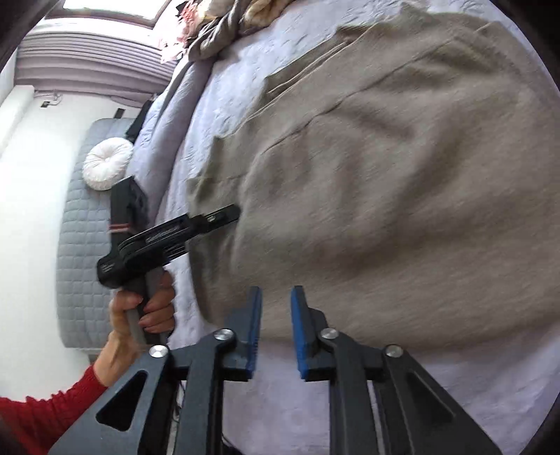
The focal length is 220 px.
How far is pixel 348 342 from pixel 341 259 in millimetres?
67

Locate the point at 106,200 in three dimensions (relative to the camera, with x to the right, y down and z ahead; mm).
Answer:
(-1014, -223, 982)

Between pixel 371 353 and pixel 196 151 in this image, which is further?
pixel 196 151

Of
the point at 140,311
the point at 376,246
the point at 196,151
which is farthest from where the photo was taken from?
the point at 196,151

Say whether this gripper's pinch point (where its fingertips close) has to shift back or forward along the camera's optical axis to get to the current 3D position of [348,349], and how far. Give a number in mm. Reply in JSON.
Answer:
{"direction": "back", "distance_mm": 62}

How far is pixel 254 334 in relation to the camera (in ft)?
0.266

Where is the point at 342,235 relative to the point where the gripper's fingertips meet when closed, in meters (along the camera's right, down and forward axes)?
(0.041, -0.037, 0.000)

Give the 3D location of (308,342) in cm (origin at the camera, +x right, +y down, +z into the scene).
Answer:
(1.2, 3.9, 7.1)

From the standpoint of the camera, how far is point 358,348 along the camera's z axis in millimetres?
66

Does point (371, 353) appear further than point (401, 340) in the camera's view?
No

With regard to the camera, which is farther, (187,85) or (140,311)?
(187,85)

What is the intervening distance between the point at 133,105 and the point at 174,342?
2.267 m

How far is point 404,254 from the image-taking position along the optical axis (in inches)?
4.24

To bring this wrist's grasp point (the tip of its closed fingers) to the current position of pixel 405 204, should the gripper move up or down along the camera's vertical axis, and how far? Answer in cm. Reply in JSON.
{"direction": "up", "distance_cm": 5.4}

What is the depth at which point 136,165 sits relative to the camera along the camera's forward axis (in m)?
0.894

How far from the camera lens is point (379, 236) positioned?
0.114 meters

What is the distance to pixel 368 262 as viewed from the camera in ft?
0.393

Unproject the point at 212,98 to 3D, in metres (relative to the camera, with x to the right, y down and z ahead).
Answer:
(-0.139, -0.306, 0.387)

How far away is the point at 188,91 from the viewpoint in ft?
1.429

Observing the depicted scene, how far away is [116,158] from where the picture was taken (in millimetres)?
958

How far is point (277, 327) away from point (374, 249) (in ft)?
0.334

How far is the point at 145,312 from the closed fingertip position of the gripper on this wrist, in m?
0.171

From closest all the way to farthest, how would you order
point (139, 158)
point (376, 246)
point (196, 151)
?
1. point (376, 246)
2. point (196, 151)
3. point (139, 158)

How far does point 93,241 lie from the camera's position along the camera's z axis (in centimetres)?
87.5

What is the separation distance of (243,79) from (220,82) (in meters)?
0.126

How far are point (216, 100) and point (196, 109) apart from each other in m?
0.118
